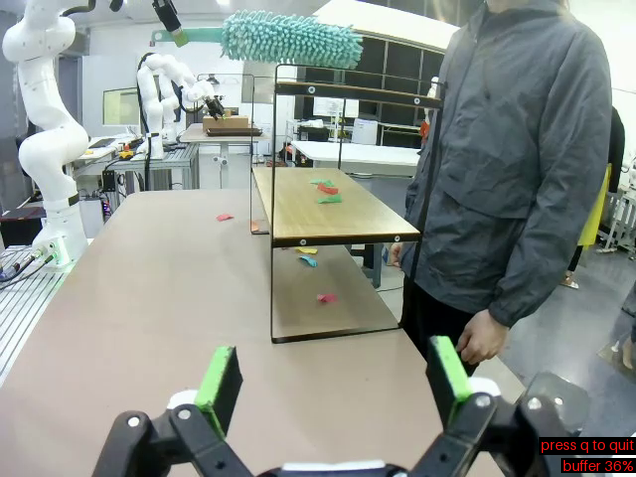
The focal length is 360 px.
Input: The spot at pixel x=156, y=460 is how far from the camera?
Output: I'd say 8.6 cm.
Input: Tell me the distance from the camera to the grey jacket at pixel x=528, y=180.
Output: Looks like 48.6 cm.
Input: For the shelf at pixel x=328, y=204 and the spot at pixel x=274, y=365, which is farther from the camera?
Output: Looks like the shelf at pixel x=328, y=204.
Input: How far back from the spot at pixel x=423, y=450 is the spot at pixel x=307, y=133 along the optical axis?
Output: 548.4 cm farther.
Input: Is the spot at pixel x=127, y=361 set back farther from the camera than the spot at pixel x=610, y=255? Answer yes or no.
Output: no
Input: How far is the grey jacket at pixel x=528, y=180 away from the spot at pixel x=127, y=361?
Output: Around 64.5 cm, point to point.
